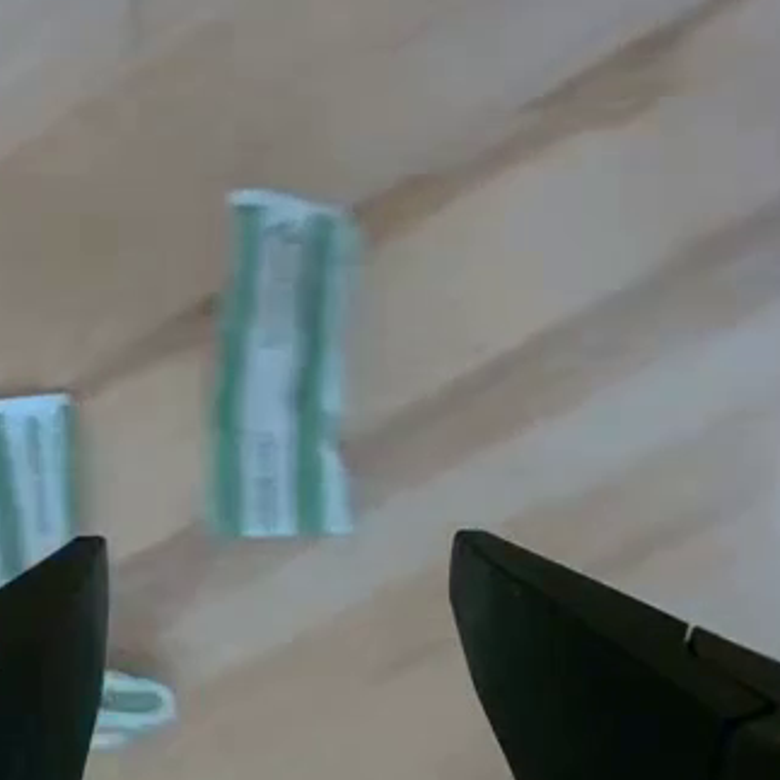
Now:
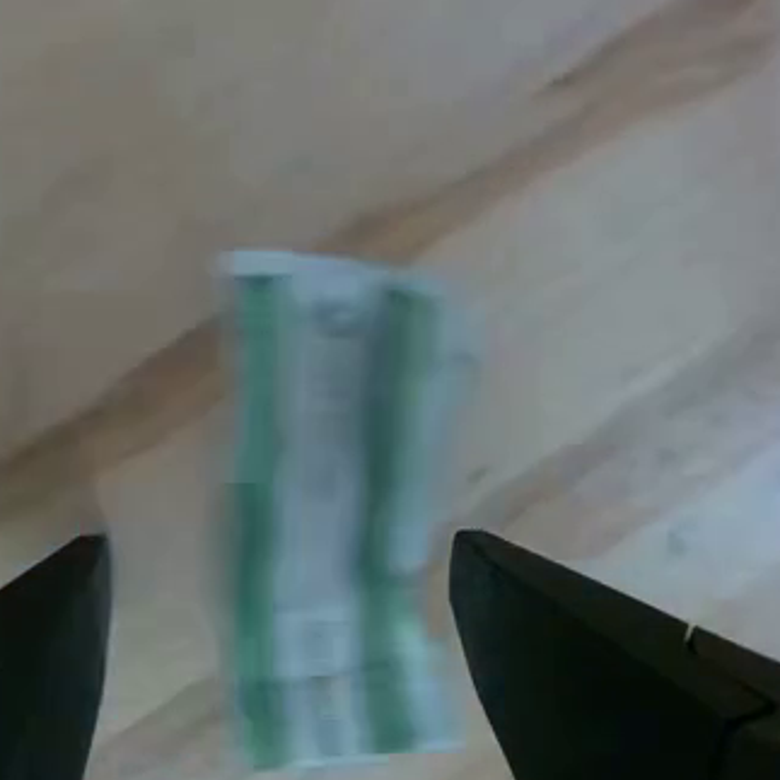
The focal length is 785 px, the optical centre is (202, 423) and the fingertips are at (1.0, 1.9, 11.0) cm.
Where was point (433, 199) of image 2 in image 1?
[441, 171]
